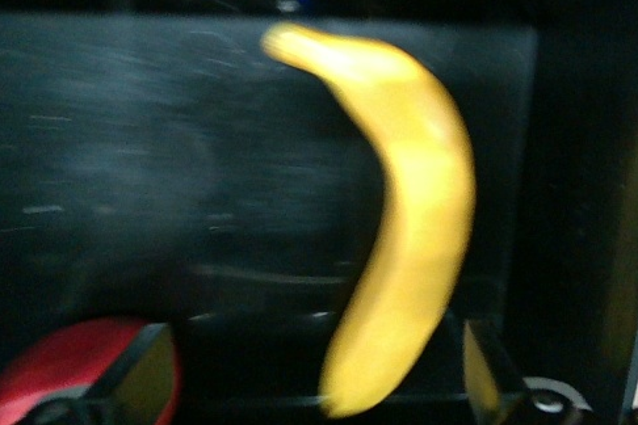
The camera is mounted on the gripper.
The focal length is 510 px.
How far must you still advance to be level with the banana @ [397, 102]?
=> Roughly 4.2 cm ahead of the tips.
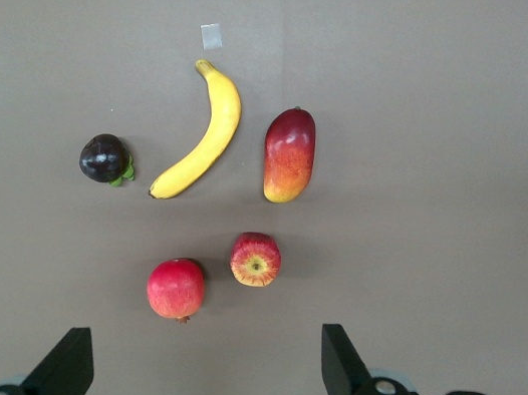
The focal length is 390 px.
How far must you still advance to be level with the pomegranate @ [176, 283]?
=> Roughly 33.1 cm ahead of the tips.
